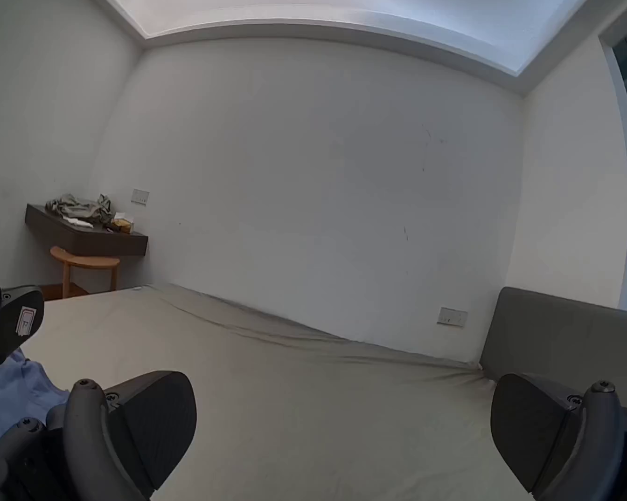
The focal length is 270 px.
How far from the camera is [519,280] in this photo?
3.794 ft

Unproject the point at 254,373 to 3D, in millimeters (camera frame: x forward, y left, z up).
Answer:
(842, 211, -422)

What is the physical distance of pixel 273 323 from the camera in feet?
4.536

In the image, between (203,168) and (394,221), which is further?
(203,168)

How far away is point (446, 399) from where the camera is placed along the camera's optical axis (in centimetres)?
85.1

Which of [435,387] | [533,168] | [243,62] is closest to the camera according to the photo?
[435,387]

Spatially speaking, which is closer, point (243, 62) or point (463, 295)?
point (463, 295)

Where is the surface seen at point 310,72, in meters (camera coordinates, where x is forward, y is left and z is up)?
(1.479, 0.045, 1.154)

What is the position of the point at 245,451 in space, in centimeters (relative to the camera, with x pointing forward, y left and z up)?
(47.3, 16.5, -44.7)

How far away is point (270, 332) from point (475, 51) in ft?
7.086

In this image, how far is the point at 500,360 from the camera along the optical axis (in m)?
1.053

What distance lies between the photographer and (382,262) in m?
1.410

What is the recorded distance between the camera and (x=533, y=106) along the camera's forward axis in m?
1.146

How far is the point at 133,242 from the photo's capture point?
4.915 ft

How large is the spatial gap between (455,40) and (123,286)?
2.934 metres

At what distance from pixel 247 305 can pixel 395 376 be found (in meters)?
0.920

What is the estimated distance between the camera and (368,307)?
4.650 feet

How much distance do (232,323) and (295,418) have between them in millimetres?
687

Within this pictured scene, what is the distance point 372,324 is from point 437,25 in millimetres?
2056

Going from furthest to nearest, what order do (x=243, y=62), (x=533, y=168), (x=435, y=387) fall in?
(x=243, y=62) → (x=533, y=168) → (x=435, y=387)

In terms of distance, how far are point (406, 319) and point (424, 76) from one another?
1.544 m

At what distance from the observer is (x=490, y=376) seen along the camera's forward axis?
3.580ft

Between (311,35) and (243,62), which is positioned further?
(243,62)
